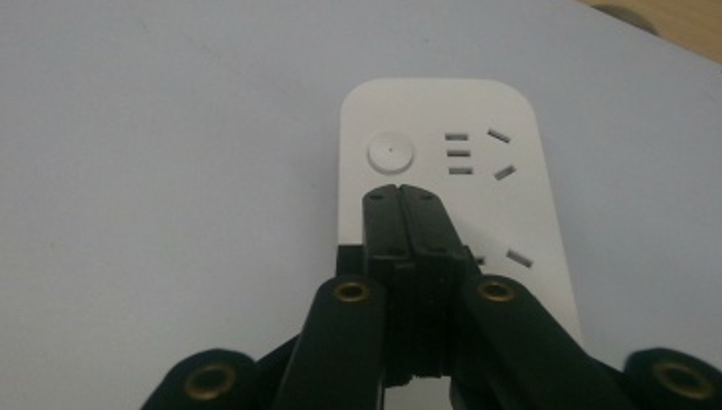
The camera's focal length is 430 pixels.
| greater camera distance (pixel (x=444, y=321), pixel (x=713, y=139)) | pixel (x=713, y=139) |
| est. distance the power strip near (x=515, y=203) to pixel (x=260, y=149) | 3.9 inches |
| the power strip near (x=515, y=203) distance from viewpoint | 5.3 inches |
| spatial distance pixel (x=234, y=280) to pixel (x=283, y=68) | 3.8 inches |
